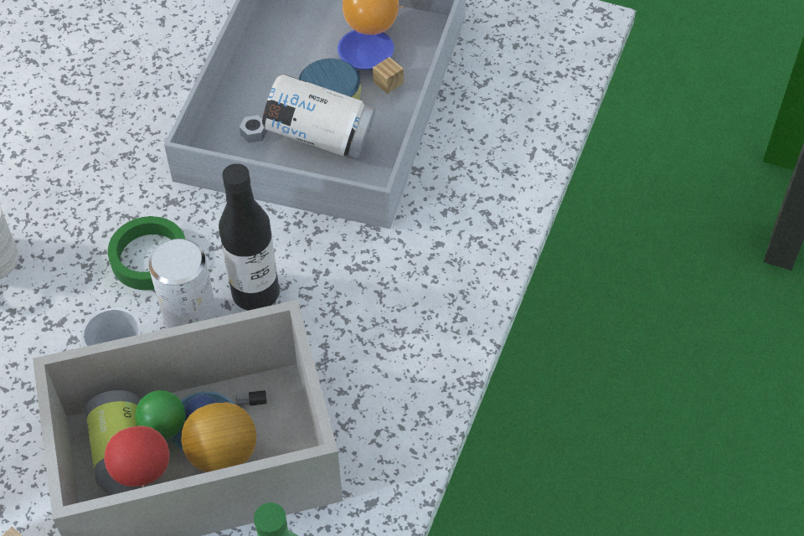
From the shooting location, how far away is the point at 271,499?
1.481 metres

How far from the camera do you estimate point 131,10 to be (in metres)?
1.986

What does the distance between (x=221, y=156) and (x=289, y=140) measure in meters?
0.137

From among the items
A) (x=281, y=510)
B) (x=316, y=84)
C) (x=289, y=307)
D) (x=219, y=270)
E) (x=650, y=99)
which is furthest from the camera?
(x=650, y=99)

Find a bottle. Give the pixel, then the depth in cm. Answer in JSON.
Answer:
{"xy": [247, 243], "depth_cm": 156.6}

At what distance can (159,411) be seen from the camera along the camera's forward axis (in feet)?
4.923

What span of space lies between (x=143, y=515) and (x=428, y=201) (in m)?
0.578

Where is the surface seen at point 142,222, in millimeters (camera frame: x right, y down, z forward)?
(-331, -58, 1730)

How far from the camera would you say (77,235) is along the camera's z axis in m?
1.749

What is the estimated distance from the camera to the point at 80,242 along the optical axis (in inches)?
68.61

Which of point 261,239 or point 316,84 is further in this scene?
point 316,84

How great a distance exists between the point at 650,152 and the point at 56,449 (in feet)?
5.105

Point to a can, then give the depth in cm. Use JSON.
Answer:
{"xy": [182, 282], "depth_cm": 156.0}

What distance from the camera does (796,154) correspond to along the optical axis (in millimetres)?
2603

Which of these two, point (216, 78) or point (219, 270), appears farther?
point (216, 78)

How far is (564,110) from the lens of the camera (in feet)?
6.124

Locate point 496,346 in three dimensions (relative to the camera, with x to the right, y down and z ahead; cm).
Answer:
(11.4, 9.5, 164.7)

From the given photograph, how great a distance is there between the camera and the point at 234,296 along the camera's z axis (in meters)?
1.672

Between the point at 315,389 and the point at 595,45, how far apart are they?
745 mm
